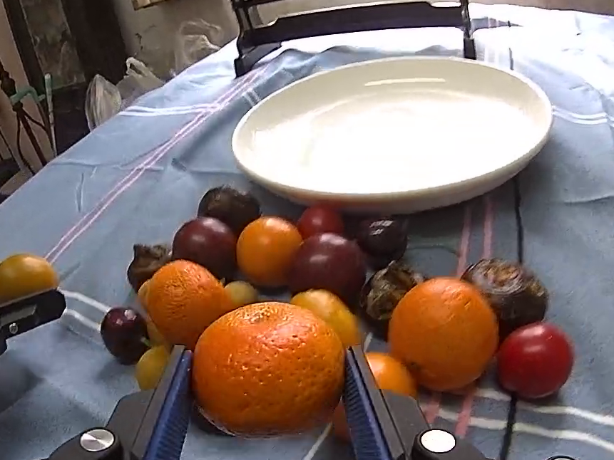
Input: Would a person facing the camera see the red tomato seen at <535, 359> to the left of the bright orange mandarin seen at <267, 364>?
a: yes b: no
Output: a: yes
Input: Is a leftward move in the image the correct choice for getting from the bright orange mandarin seen at <267, 364> to the red tomato seen at <535, 359>?
a: no b: yes
Output: a: no
